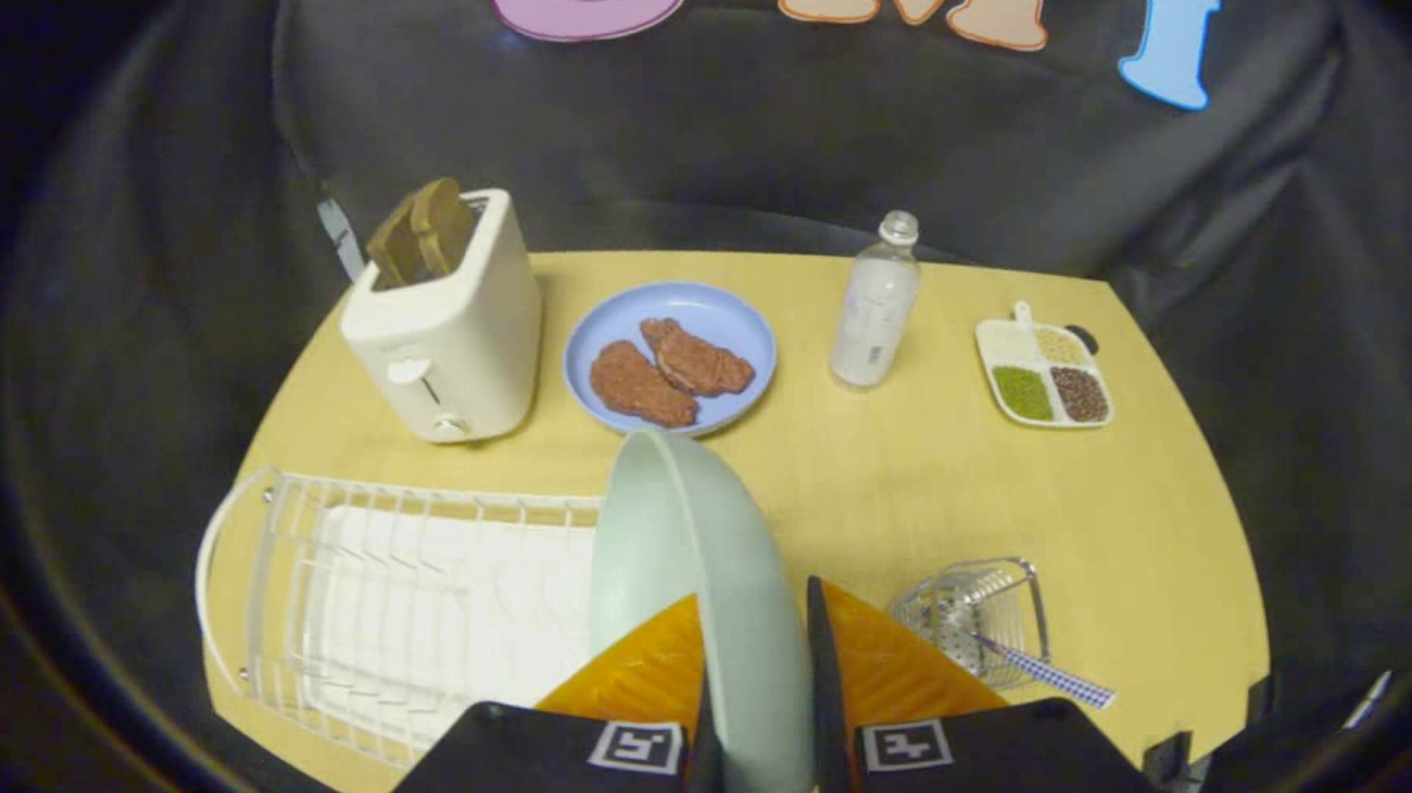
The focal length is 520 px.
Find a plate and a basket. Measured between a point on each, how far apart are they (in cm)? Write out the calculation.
Plate: at (709, 311), depth ≈ 52.0 cm
Basket: at (422, 587), depth ≈ 30.6 cm
Difference across the image ≈ 34.4 cm
Depth difference = 52.0 - 30.6 = 21.4 cm
Distance = √(difference across the image² + depth difference²) = √(34.4² + 21.4²) = 40.5 cm
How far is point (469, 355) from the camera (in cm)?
32.8
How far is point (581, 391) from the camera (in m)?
0.43
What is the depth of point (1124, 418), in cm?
49.4
